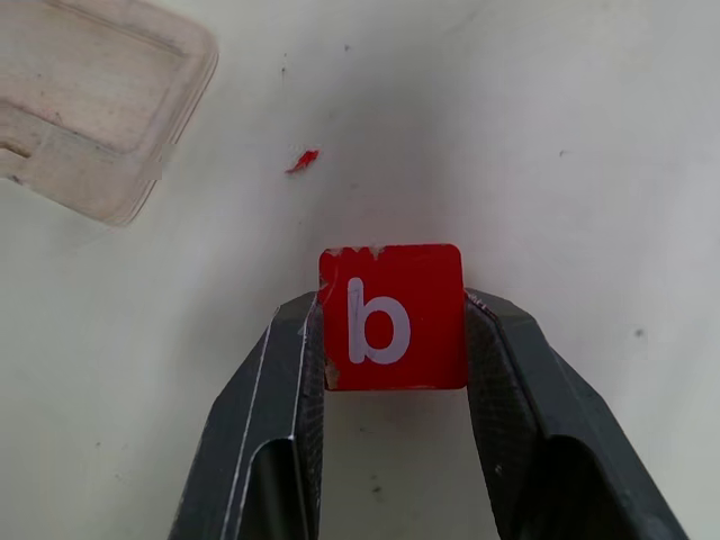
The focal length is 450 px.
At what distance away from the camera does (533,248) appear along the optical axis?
10.9 centimetres

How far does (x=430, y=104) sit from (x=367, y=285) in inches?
2.17

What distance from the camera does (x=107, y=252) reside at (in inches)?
4.72

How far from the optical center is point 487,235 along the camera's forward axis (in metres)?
0.111

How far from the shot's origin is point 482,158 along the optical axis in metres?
0.114

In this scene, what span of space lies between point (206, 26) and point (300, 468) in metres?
0.121

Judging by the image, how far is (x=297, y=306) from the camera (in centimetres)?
8.9

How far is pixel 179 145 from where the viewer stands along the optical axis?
121 millimetres

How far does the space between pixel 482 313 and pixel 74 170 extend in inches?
4.46

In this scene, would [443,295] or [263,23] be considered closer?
[443,295]

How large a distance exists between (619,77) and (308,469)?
12.0 centimetres

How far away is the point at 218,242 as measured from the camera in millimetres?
118

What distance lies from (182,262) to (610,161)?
0.113m

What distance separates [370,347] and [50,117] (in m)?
0.111

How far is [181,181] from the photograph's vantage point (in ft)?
0.396

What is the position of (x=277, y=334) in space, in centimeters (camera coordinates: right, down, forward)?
(-1.3, 1.1, 7.6)

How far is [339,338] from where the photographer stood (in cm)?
9.5

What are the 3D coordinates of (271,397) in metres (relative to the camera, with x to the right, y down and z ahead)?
(-0.012, 0.019, 0.065)

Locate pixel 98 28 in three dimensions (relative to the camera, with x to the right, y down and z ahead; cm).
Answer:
(-7.3, -6.9, 12.6)
